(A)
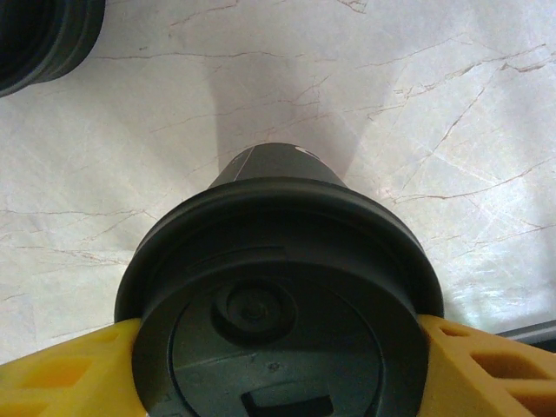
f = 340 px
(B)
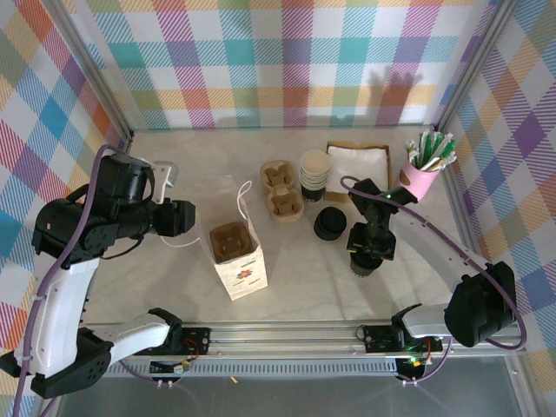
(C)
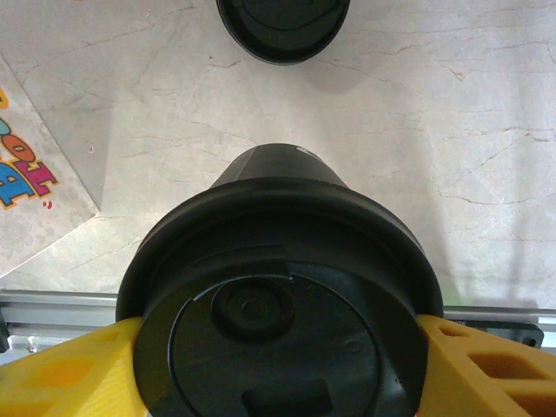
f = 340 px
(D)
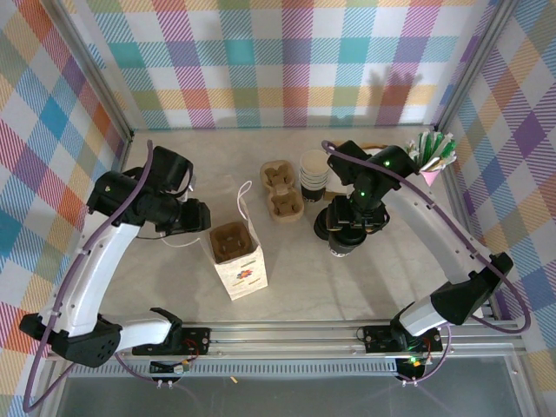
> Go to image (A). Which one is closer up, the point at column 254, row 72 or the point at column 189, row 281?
Looks like the point at column 189, row 281.
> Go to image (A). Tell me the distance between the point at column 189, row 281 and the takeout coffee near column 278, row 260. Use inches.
Estimated: 0.7 inches.
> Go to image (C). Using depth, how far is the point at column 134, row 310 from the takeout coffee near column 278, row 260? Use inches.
Roughly 1.8 inches in a straight line.
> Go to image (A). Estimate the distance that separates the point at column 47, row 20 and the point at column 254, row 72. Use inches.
About 3.4 inches.
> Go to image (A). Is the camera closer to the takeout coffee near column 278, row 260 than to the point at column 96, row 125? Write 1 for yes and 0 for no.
1
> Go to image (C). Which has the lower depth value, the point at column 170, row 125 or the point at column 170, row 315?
The point at column 170, row 315 is the nearer one.
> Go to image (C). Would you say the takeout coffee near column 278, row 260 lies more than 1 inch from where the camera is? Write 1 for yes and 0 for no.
1
